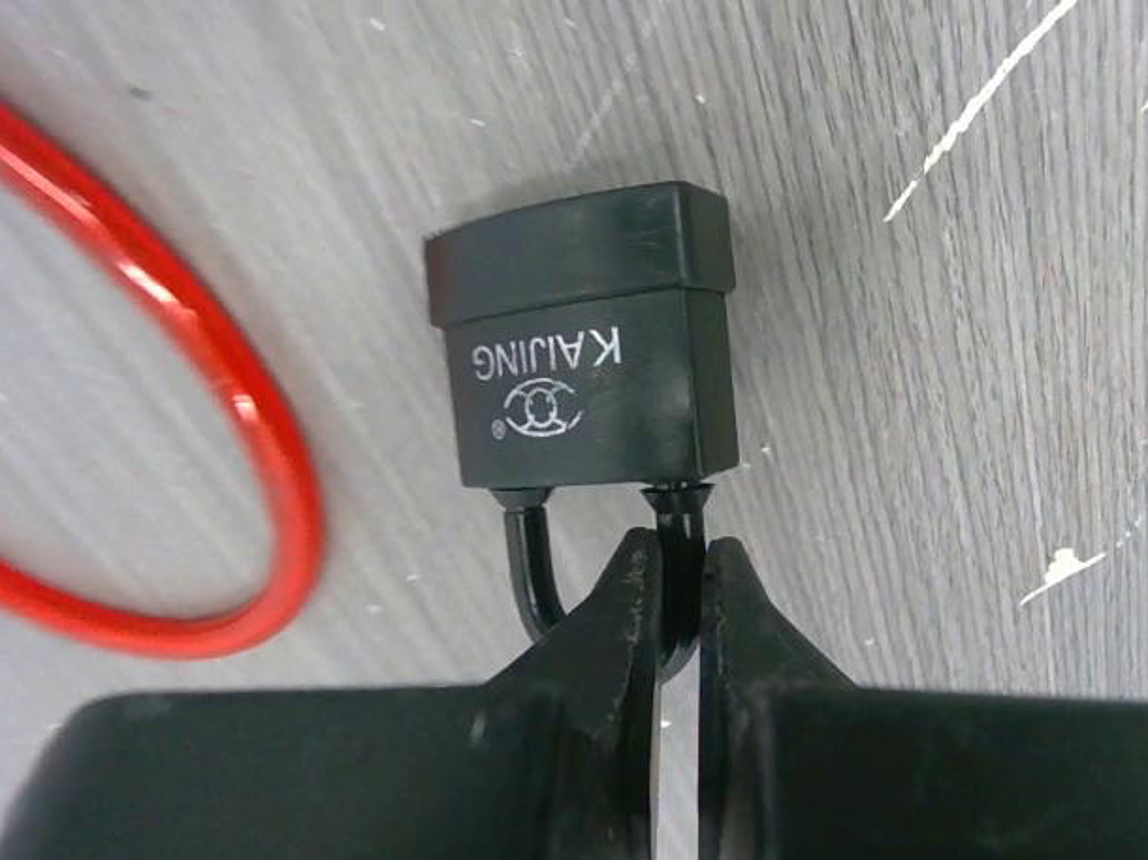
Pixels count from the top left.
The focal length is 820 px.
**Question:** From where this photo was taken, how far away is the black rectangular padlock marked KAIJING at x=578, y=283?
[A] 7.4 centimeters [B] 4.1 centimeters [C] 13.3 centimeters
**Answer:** C

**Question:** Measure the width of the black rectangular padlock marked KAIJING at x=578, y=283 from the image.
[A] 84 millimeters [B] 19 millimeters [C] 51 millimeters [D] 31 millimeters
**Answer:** C

